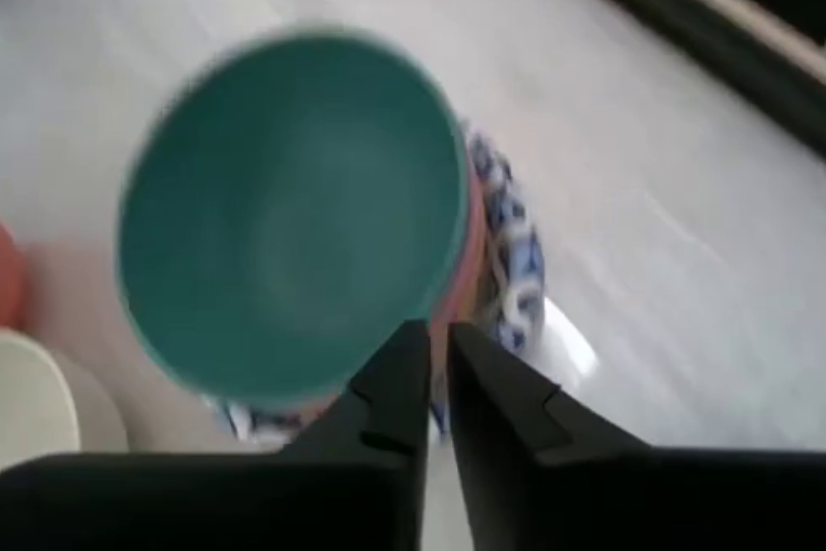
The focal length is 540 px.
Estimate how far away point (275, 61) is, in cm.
23.0
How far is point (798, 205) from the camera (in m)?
0.27
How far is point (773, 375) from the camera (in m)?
0.25
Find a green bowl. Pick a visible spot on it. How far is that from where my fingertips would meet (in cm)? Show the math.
Where the fingertips would meet: pixel (434, 342), depth ~ 10.9 cm
Green bowl: pixel (294, 210), depth ~ 24.9 cm
Ahead = object depth - fingertip depth = 24.9 - 10.9 = 14.0 cm
Right of the fingertips ~ -5.1 cm
Down from the fingertips ~ -3.7 cm
Distance = sqrt(ahead**2 + right**2 + down**2) = sqrt(14.0**2 + (-5.1)**2 + (-3.7)**2) = 15.4 cm
